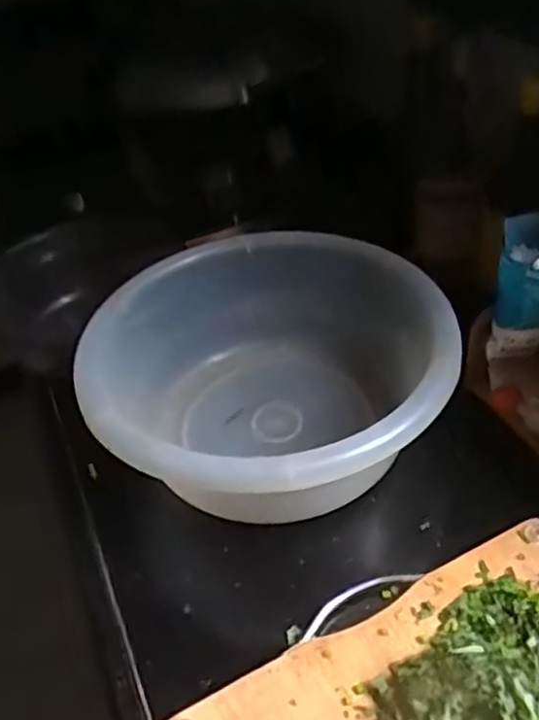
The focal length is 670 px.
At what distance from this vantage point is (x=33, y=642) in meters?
1.830

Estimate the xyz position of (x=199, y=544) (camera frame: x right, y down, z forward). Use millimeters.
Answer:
(-60, 159, 576)

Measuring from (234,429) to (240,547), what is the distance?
0.154 meters

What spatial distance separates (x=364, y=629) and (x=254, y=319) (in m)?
0.350

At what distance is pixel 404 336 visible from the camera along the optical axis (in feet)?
2.231

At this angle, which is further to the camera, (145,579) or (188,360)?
(188,360)

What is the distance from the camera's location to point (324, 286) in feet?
2.295

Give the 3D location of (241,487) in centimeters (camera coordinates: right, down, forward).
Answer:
(-1.9, 8.8, 46.0)

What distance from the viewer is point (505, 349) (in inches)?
23.23

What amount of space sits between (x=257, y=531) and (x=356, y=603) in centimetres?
10.4

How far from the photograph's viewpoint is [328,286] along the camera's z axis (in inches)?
27.51

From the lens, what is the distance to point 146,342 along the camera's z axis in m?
0.683

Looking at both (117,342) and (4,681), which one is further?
(4,681)

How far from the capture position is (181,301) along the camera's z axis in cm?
69.2

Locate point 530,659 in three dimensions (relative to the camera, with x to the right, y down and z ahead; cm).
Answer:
(17.0, 19.5, 43.5)

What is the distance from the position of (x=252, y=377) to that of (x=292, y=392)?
4.5cm

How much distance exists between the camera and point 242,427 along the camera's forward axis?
0.693m

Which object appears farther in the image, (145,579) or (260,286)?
(260,286)

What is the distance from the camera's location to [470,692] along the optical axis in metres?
0.412

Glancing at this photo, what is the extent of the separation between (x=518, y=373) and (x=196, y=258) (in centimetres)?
33.4

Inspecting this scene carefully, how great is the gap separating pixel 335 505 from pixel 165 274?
29.0 centimetres

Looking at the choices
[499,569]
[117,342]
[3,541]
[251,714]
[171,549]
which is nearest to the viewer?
[251,714]

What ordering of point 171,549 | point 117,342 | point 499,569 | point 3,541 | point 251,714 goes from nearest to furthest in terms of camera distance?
point 251,714
point 499,569
point 171,549
point 117,342
point 3,541
